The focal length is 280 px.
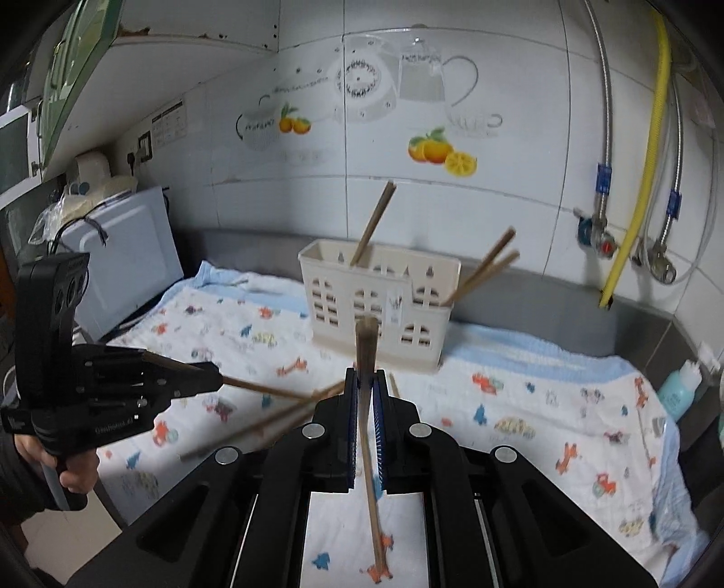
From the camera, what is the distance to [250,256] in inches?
21.20

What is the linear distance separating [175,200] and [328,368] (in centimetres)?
62.0

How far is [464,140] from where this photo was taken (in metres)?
0.314

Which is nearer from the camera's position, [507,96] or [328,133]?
[507,96]

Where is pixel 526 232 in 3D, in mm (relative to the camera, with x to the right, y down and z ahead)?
(243, -111, 348)

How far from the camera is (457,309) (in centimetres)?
43.3

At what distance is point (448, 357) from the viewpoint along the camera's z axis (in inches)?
15.27

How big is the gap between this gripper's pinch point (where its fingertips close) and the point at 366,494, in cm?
17.8

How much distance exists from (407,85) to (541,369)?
0.459 meters

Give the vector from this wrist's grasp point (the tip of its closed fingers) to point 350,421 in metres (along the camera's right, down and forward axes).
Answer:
(-0.004, 0.001, -0.043)

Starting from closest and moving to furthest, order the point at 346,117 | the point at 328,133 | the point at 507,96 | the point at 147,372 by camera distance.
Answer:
the point at 147,372, the point at 507,96, the point at 346,117, the point at 328,133

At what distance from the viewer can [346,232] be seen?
1.527 feet

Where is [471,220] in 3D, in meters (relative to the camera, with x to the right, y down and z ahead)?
(0.162, -0.128, 0.375)

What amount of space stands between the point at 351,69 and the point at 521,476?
0.475 meters

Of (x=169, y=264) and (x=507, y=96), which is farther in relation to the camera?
(x=169, y=264)

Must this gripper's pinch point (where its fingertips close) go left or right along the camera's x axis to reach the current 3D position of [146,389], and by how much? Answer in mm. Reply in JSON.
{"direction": "left", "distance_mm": 136}

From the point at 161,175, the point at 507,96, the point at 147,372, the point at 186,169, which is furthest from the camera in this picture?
the point at 161,175

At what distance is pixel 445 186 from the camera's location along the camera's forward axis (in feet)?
1.189

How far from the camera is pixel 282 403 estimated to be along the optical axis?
32.5cm

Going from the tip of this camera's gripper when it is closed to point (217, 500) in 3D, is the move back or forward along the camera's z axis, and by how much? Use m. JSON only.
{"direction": "back", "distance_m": 0.083}

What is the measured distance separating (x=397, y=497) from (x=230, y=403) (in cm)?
23.5

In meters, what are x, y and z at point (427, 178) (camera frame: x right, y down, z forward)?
(0.096, -0.188, 0.366)

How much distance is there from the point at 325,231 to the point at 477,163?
280 mm

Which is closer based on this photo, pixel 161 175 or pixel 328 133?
pixel 328 133

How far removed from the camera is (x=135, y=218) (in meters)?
0.428

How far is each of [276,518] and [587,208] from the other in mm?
459

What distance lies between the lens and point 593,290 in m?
0.328
